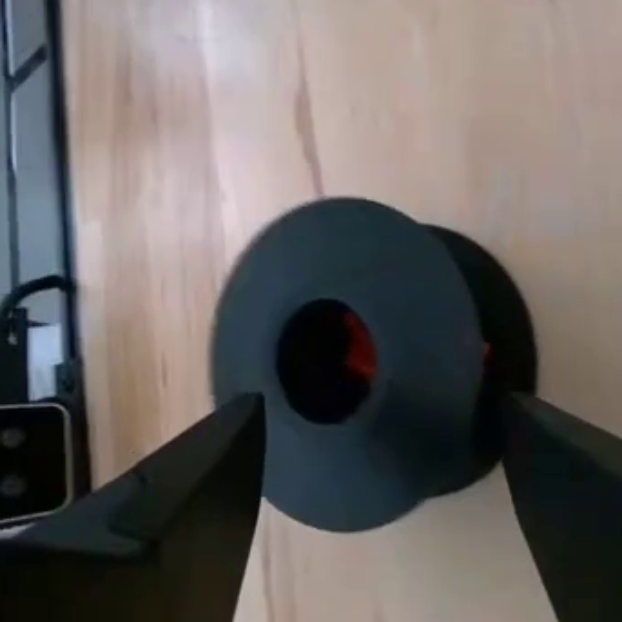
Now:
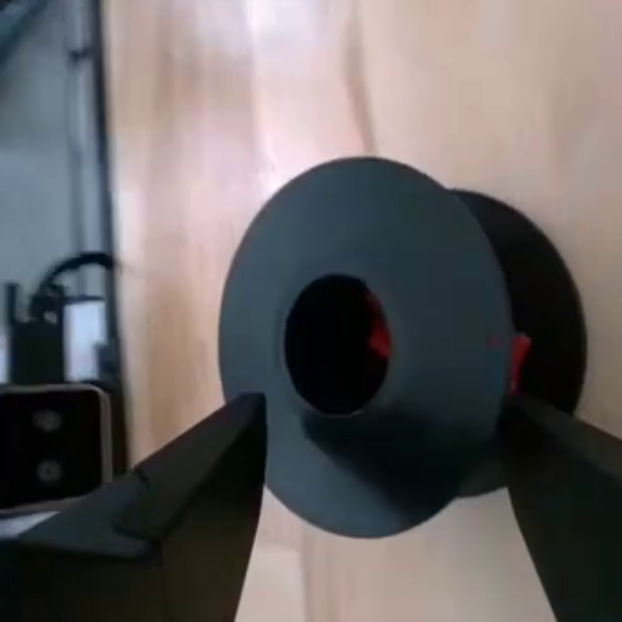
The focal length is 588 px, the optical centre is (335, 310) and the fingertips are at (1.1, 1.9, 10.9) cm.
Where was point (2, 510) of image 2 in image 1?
out of view
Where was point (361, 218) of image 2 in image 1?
[345, 249]
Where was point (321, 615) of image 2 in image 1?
[283, 616]
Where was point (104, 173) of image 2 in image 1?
[62, 199]
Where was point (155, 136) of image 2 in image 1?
[113, 165]
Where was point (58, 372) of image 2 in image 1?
[22, 391]
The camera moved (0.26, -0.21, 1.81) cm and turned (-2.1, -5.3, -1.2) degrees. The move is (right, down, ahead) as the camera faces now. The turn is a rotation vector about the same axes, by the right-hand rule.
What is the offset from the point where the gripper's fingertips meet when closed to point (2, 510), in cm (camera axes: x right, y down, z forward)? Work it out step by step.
In image 1: out of view, so can't triangulate
Depth by eye ≈ 20.0 cm
Right of the camera = (x - centre x) · depth / focal length = (2 - 335) · 20.0 / 588 = -11.3 cm
Down from the camera = (y - centre y) · depth / focal length = (510 - 310) · 20.0 / 588 = 6.8 cm
From the fingertips = (right, down, depth) - fingertips = (-11.3, 6.8, 20.0) - (1.1, 1.9, 10.9) = (-12.4, 4.9, 9.1) cm
Between the fingers? no
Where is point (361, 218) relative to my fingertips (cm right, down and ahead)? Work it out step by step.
In image 1: (345, 249)
Lens distortion: too large to triangulate
Depth by eye ≈ 10.2 cm
Right of the camera = (x - centre x) · depth / focal length = (361 - 335) · 10.2 / 588 = 0.5 cm
Down from the camera = (y - centre y) · depth / focal length = (218 - 310) · 10.2 / 588 = -1.6 cm
From the fingertips = (right, down, depth) - fingertips = (0.5, -1.6, 10.2) - (1.1, 1.9, 10.9) = (-0.6, -3.5, -0.7) cm
Between the fingers? no
